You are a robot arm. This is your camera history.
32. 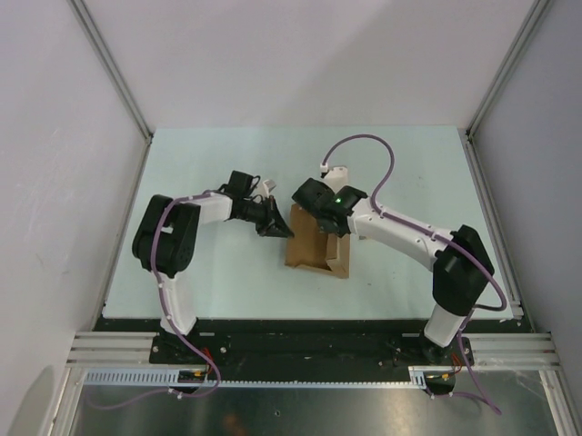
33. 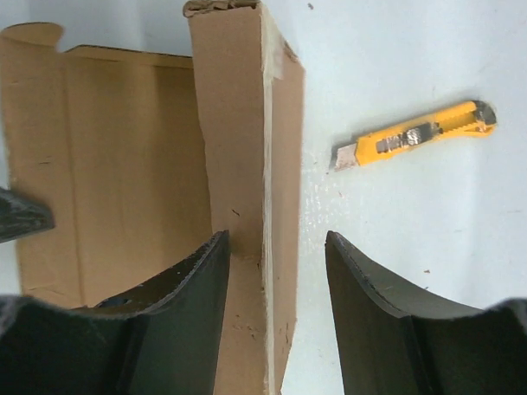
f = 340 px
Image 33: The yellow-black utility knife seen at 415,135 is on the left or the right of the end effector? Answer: The answer is right.
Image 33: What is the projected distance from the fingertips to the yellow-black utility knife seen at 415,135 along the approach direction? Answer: It's 5.2 inches.
